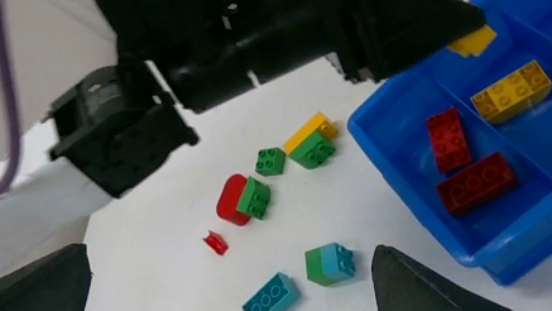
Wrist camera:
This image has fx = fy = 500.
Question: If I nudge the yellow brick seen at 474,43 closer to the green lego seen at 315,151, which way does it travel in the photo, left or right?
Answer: left

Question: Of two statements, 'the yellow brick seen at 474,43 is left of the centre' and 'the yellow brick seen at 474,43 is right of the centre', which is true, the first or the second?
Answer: the second

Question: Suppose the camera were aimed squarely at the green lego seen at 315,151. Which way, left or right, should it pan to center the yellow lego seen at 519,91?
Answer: right

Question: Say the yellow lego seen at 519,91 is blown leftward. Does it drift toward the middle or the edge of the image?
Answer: the middle

